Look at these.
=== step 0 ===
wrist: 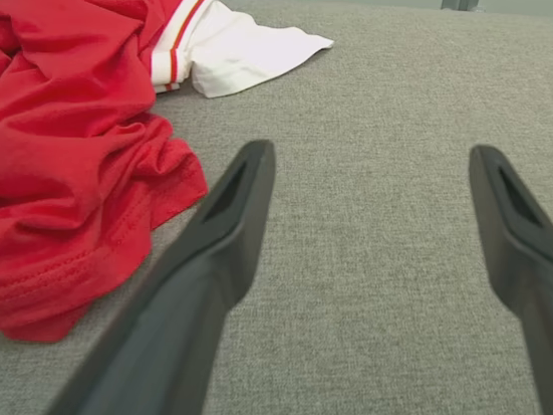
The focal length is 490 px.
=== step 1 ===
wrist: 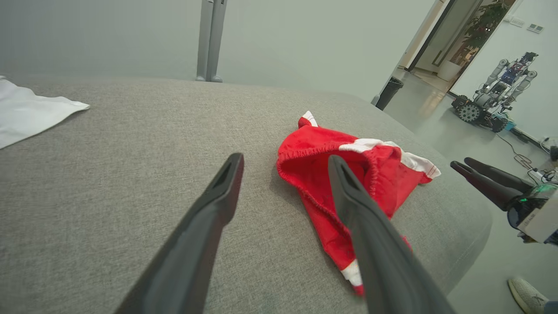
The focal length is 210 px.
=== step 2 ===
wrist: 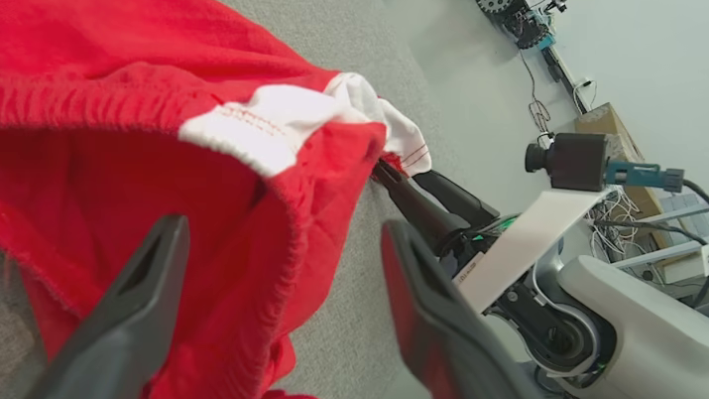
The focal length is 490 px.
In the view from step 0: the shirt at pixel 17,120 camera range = 20.7 cm
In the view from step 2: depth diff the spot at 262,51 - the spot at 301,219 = 10.9 cm
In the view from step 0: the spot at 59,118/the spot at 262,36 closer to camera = the spot at 59,118
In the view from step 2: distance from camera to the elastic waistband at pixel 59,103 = 9.1 cm
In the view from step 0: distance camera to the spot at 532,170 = 25.8 cm
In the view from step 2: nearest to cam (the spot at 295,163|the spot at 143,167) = the spot at 295,163
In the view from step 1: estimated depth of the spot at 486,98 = 223.5 cm
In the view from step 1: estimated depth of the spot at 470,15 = 328.5 cm
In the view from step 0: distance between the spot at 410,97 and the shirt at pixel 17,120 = 21.6 cm
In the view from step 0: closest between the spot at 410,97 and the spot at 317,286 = the spot at 317,286
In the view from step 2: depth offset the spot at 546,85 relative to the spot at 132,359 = 317.0 cm
